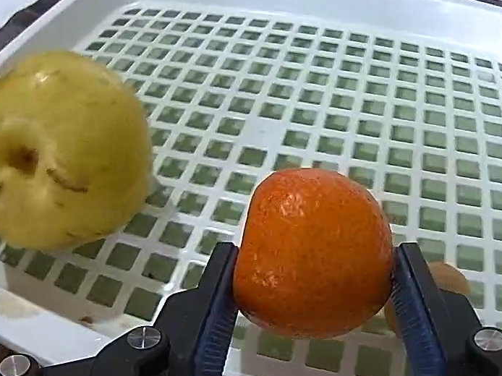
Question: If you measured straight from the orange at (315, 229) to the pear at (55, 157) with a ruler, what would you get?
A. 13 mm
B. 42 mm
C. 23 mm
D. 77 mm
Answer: D

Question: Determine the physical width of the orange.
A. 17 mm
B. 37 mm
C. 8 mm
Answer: B

